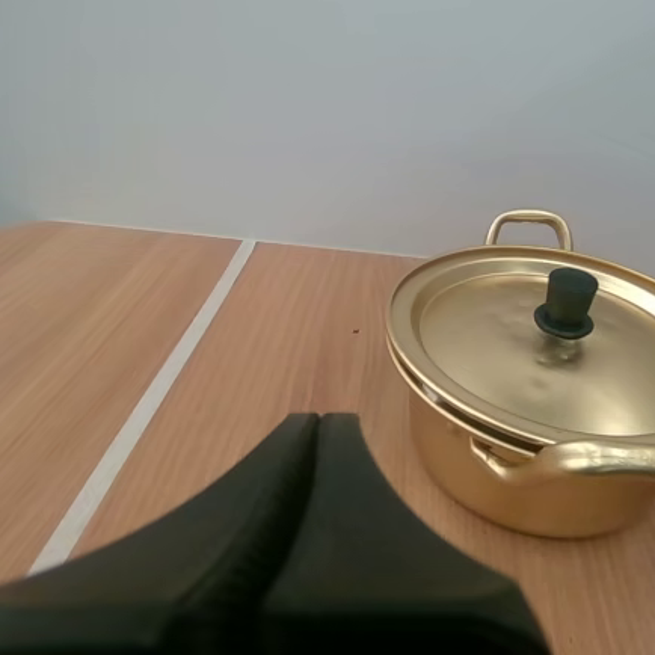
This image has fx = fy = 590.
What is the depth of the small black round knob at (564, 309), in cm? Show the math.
Real size ≈ 3.2 cm
Endpoints: (561, 336), (569, 267)
Apparent size = √((569 - 561)² + (336 - 267)²) = 69 px
Depth = focal length × real size / apparent size = 590 × 3.2 / 69 = 27.4 cm
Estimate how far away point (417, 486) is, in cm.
28.7
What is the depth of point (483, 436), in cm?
22.5
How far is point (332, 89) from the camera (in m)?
0.43
